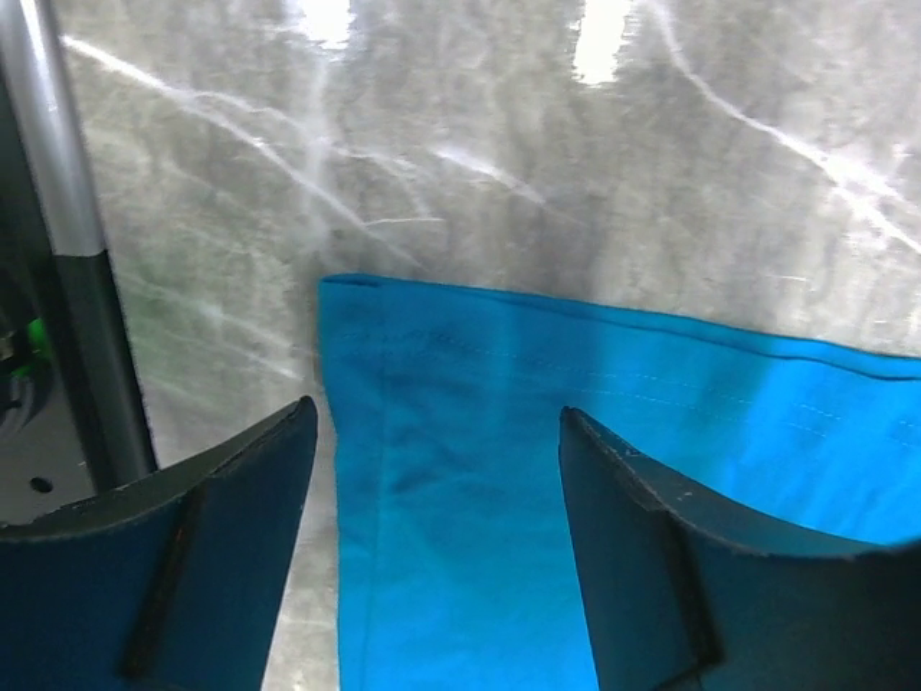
> What is the depth value of the teal cloth at [452, 380]? Reply in plain English.
Measured from the camera, the teal cloth at [452, 380] is 15.4 cm away.
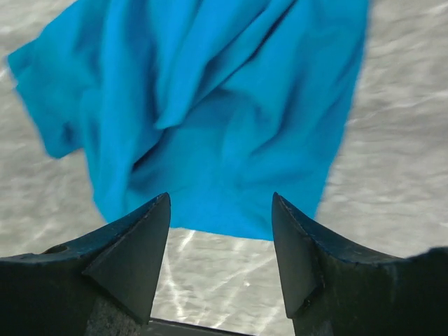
> What is the depth value of the teal cloth at [213, 103]? Reply in plain English.
Measured from the camera, the teal cloth at [213, 103] is 23.9 cm away.
